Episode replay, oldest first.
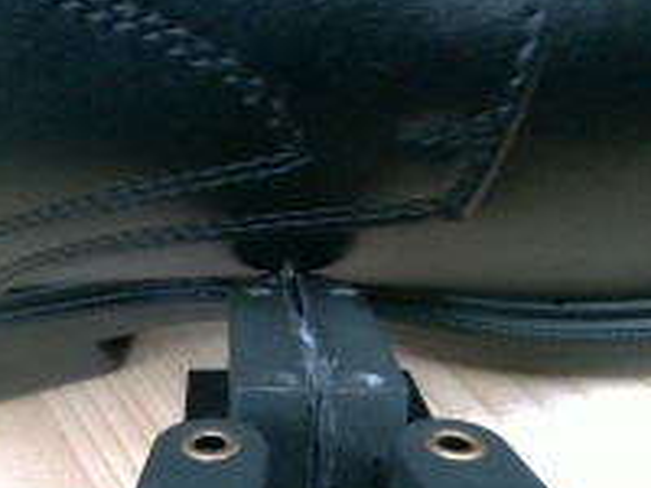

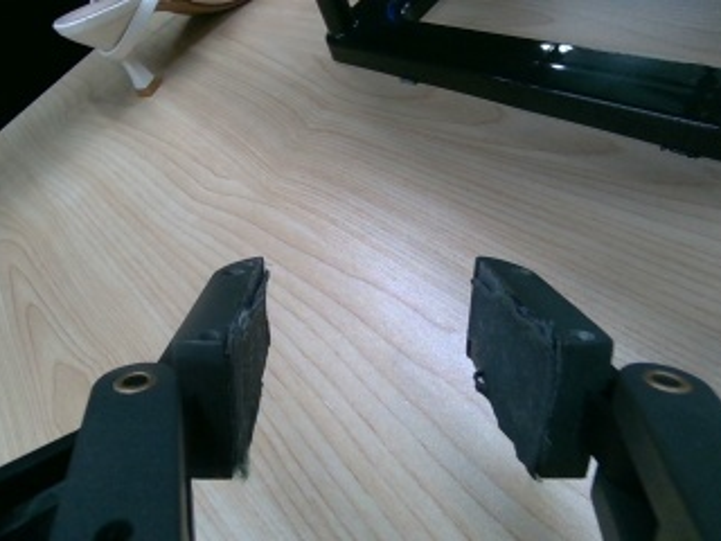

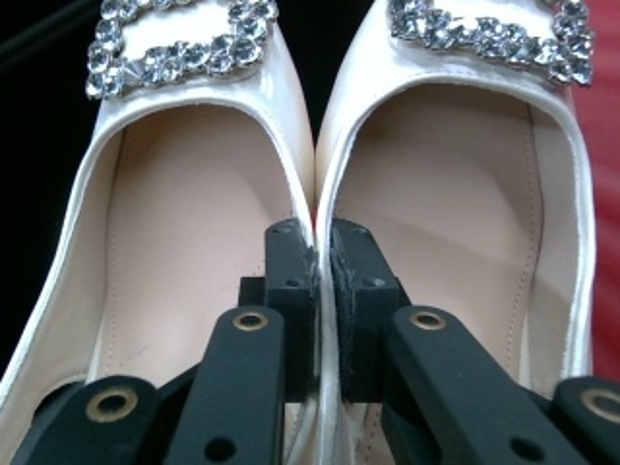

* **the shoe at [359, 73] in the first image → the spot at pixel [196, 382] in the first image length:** 1.7in.
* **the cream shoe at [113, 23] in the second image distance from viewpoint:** 12.8in.
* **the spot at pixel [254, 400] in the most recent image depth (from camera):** 2.1in.
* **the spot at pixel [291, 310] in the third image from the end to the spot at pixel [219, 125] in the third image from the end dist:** 1.0in.
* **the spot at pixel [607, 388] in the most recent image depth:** 2.4in.
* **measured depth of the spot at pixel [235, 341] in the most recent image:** 2.6in.
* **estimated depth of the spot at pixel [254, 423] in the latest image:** 2.0in.
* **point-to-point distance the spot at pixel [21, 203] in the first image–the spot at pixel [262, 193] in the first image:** 1.1in.
